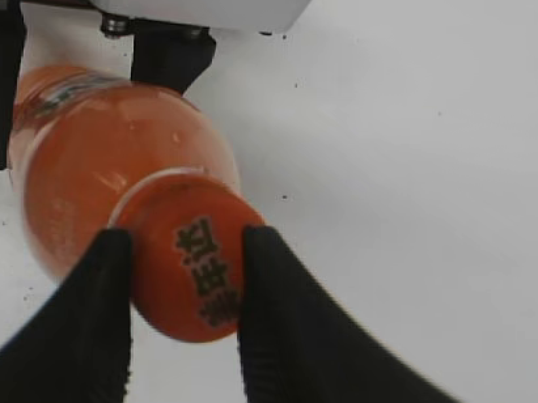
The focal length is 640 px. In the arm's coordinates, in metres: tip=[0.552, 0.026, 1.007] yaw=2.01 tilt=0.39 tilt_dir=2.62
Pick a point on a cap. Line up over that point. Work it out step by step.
Cap: pixel (191, 276)
Going straight down, the gripper lands at: (187, 282)
Error right in the picture ≈ -0.001 m
Error up in the picture ≈ 0.003 m
Picture right, in the arm's axes = (cos(yaw), sin(yaw)) = (cos(2.01), sin(2.01)) = (-0.425, 0.905)
Picture up, in the arm's axes = (-sin(yaw), cos(yaw)) = (-0.905, -0.425)
Move = error right × picture right + error up × picture up = -0.001 × (-0.425, 0.905) + 0.003 × (-0.905, -0.425) = (-0.002, -0.002) m
Goal = tip + move = (0.552, 0.026) + (-0.002, -0.002) = (0.550, 0.024) m
Distance to move = √((-0.002)² + (-0.002)²) = 0.003 m
Lined up before the move (within 0.02 m)? 0.003 < 0.02, so yes
